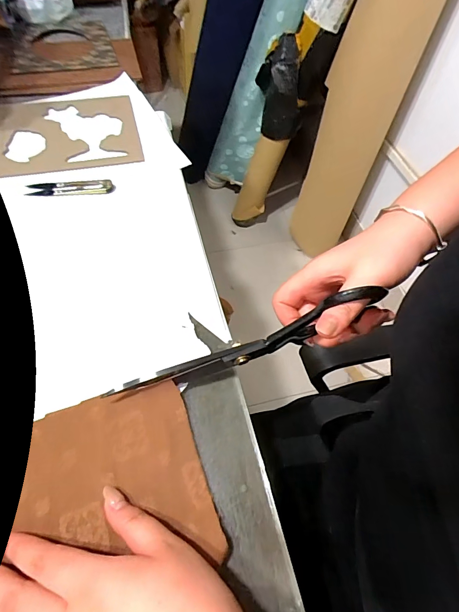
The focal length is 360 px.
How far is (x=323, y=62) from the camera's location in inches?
38.69

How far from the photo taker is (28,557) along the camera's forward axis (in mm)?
221

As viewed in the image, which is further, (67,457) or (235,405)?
(235,405)

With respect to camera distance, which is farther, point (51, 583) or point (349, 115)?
point (349, 115)

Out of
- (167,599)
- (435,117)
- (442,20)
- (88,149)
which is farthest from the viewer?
(435,117)

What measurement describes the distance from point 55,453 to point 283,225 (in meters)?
1.310

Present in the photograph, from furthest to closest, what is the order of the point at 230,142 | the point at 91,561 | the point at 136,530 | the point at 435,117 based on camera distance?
the point at 230,142, the point at 435,117, the point at 136,530, the point at 91,561

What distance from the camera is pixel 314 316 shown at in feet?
0.926

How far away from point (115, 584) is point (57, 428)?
128mm

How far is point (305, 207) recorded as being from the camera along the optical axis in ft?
4.226

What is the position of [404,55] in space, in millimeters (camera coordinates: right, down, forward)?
(476, -682, 979)

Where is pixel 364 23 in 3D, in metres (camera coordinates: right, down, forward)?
(0.330, -0.689, 0.875)

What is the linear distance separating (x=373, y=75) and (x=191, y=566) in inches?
47.26

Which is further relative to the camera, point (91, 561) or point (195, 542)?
point (195, 542)

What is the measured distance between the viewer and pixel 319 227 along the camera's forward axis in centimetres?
133.7

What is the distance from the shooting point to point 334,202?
1.269m

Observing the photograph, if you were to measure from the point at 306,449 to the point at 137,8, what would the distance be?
2027mm

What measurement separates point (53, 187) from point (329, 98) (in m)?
0.884

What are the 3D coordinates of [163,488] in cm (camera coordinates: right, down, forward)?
(-5.0, 13.7, 27.0)

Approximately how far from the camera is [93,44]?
649mm

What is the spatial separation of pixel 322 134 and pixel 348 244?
0.962 metres

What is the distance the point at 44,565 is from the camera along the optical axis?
21.4cm

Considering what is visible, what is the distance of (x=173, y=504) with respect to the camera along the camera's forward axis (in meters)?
0.264
